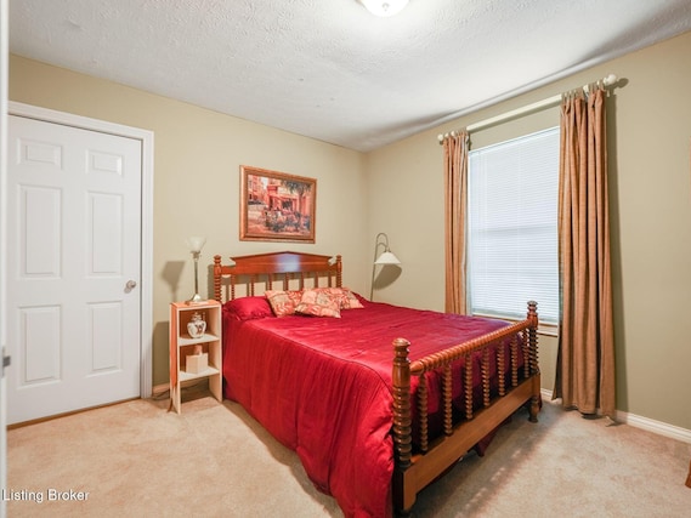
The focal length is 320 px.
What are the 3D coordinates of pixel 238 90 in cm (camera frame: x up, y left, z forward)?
(148, 94, 280)

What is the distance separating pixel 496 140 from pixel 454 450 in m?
2.74

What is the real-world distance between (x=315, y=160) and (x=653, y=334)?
3.50m

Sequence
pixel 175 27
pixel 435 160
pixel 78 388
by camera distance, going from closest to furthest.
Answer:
pixel 175 27, pixel 78 388, pixel 435 160

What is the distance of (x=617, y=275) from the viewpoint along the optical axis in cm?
241

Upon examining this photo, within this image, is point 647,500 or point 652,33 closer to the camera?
point 647,500

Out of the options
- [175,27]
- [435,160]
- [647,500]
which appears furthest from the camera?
[435,160]

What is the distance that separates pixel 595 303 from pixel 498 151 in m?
1.61

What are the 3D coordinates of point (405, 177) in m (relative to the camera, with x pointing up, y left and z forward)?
(1.01, -0.73, 3.97)

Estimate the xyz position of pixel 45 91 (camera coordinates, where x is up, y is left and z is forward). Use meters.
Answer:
(1.25, 2.24, 2.37)

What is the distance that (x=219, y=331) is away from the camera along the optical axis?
272 cm

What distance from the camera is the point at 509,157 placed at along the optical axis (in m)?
3.05

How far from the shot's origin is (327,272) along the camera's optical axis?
3.99 m

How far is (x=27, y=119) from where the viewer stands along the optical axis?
231 cm

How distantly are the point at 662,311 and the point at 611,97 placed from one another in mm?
1599

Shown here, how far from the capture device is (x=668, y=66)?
220 centimetres

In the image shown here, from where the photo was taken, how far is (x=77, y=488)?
168 centimetres

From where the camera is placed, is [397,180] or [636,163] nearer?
[636,163]

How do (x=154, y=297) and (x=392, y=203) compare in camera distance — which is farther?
(x=392, y=203)

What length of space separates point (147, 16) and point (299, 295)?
2322mm

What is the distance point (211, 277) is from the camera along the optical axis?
316 cm

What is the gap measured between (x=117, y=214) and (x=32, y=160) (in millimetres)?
618

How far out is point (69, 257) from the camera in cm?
247
